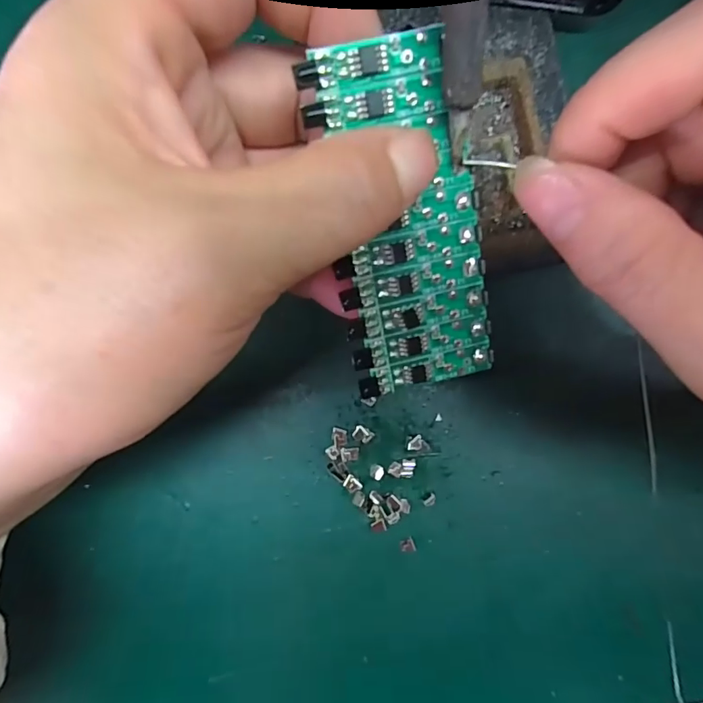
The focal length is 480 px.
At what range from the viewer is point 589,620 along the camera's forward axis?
0.196 metres

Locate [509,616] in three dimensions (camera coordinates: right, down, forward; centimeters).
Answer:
(6.3, 10.6, 19.2)

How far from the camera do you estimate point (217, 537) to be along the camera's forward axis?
0.188 m

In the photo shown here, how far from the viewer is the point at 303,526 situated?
18.9cm

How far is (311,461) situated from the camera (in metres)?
0.191

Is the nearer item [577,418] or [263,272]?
[263,272]

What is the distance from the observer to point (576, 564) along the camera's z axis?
198 mm

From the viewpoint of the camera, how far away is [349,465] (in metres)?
0.190

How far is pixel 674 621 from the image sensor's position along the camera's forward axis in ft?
0.653

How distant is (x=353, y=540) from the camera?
18.9 centimetres

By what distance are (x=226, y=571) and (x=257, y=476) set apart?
39 mm

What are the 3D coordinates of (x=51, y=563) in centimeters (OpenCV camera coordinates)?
(-11.1, 7.9, 17.8)

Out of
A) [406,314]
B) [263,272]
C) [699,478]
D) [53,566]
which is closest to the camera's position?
[263,272]

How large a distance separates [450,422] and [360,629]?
8.8 cm

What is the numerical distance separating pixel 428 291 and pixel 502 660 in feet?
0.527

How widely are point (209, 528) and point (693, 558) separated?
0.661 ft

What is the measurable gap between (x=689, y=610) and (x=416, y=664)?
11.7cm

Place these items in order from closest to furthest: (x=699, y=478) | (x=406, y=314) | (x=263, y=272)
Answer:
(x=263, y=272), (x=406, y=314), (x=699, y=478)

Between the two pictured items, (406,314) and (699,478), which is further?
(699,478)

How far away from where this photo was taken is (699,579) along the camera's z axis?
0.202m

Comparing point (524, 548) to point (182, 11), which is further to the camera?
point (524, 548)

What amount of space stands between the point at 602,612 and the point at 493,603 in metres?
0.047

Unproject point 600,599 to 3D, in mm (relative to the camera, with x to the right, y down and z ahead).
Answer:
(102, 102, 197)
